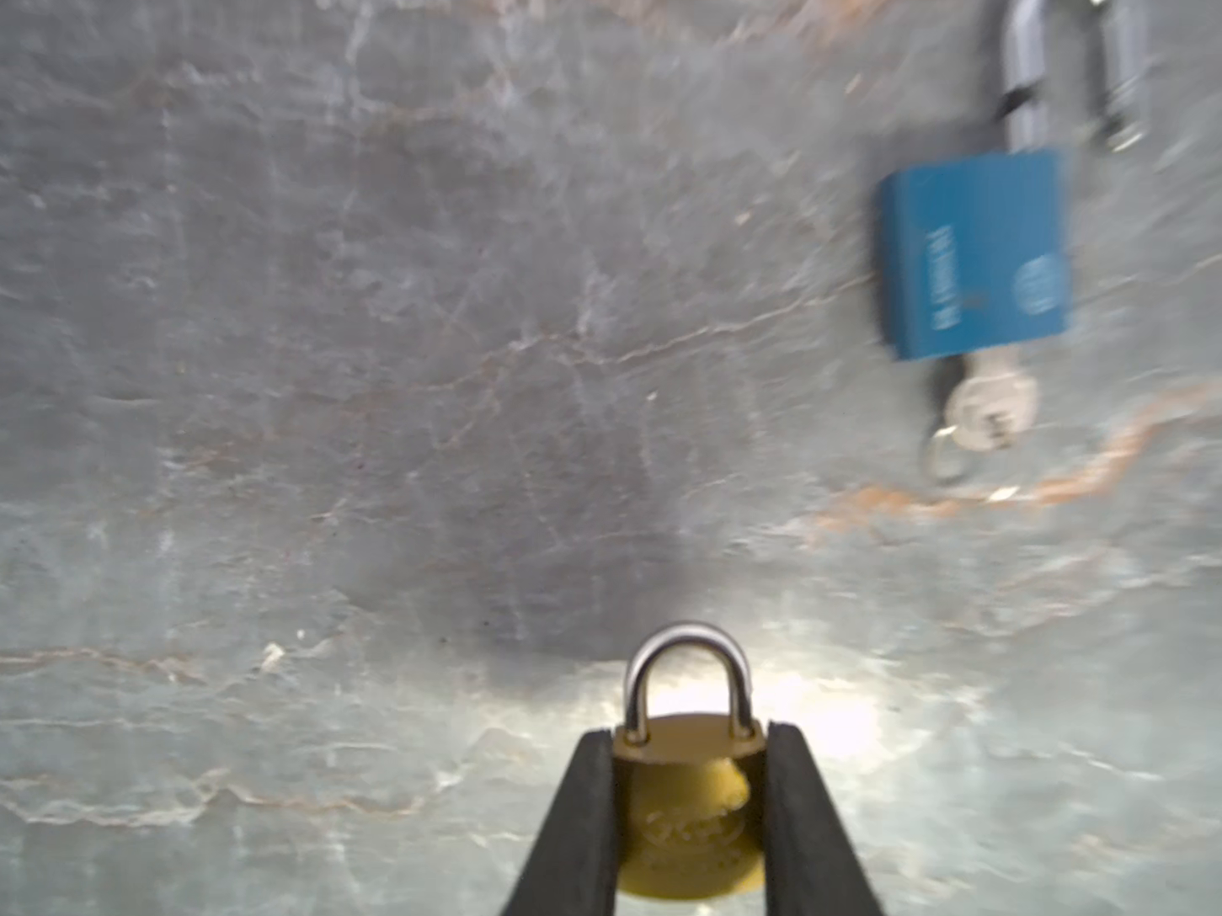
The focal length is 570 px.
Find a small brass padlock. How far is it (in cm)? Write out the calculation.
Position in the image: (692, 760)
Endpoints: (614, 761), (765, 761)
Size in the image = 765 - 614 = 151 px
Real size ≈ 2.2 cm
Depth = focal length × real size / size in the image = 570 × 2.2 / 151 = 8.3 cm
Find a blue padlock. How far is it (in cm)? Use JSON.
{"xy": [973, 216], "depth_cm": 10.9}
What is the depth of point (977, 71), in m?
0.12
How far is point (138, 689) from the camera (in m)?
0.12
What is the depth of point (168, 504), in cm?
11.1
